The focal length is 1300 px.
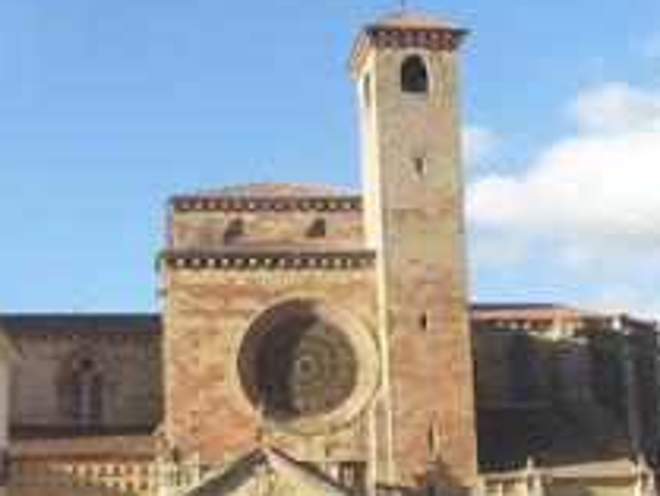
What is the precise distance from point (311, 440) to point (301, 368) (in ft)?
7.89

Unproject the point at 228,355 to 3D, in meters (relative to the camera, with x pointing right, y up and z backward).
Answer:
(-3.07, -3.29, -39.60)

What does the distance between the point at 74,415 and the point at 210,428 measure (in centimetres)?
688

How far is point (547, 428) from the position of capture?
142 feet

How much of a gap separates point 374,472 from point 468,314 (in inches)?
252

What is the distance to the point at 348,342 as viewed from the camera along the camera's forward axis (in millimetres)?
41049

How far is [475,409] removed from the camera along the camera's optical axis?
42323 mm

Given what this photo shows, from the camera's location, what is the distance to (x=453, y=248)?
41460mm

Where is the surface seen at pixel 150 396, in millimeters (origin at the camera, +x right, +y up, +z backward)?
(-6066, -5028, -43878)

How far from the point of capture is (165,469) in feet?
121

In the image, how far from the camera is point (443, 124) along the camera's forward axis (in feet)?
141

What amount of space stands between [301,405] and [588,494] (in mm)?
9252

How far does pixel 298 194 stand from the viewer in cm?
4557

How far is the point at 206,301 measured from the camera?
40.0 m

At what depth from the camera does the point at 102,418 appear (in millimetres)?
43694

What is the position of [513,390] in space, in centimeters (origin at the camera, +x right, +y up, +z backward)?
(640, -498, -4521)
